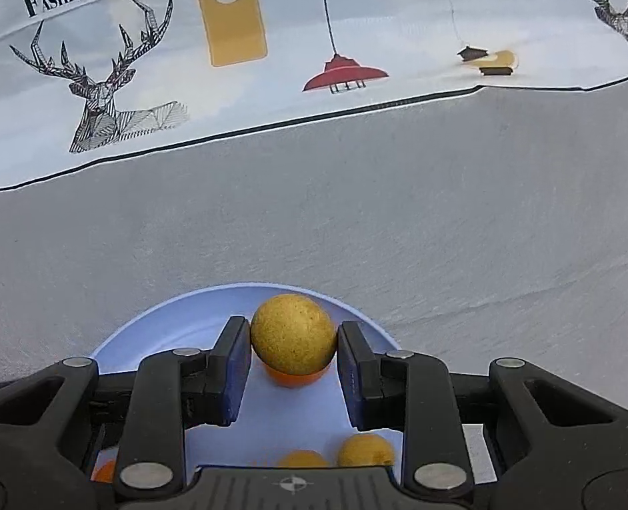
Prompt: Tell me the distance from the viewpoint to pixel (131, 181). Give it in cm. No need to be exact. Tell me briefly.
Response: Close to 40 cm.

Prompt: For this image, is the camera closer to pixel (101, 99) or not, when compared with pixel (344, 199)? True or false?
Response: false

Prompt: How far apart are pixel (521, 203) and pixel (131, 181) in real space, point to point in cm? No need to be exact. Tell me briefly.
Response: 31 cm or so.

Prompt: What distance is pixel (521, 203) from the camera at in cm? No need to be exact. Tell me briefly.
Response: Around 34 cm.

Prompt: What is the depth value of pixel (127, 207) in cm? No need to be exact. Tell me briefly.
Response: Approximately 38 cm.

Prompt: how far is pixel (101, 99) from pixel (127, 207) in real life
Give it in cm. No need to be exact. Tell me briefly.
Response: Roughly 19 cm.

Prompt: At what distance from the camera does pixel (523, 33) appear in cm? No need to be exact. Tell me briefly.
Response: 49 cm or so.

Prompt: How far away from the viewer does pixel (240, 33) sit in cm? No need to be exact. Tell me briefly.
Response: Estimated at 49 cm.

